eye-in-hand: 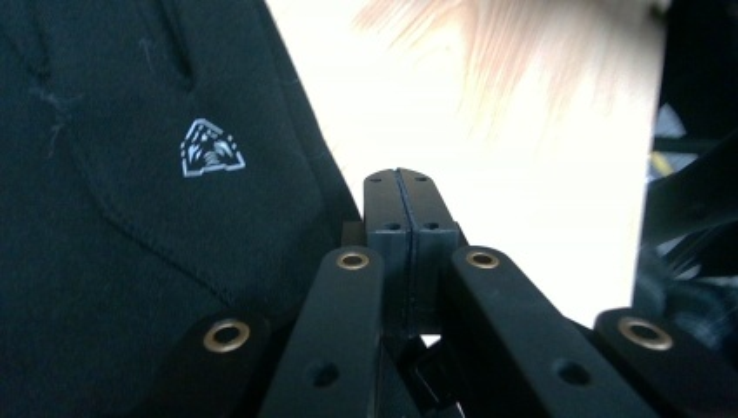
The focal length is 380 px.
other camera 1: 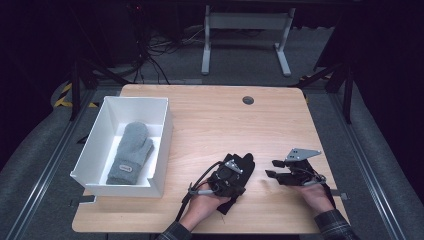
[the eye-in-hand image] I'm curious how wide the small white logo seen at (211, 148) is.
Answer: 0.5 inches
